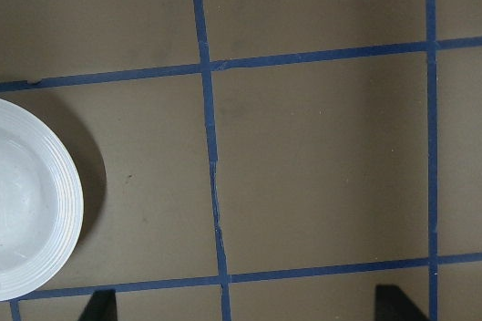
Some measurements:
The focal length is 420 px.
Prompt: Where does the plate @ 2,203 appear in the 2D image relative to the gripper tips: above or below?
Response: In the 2D image, the plate @ 2,203 is above the gripper tips.

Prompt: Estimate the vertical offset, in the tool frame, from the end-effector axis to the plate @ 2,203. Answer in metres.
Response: It's 0.036 m down in the gripper's frame.

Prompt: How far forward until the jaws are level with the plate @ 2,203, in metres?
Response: About 0.304 m along the axis.

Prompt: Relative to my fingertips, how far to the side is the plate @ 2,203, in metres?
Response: My estimate is 0.244 m left.

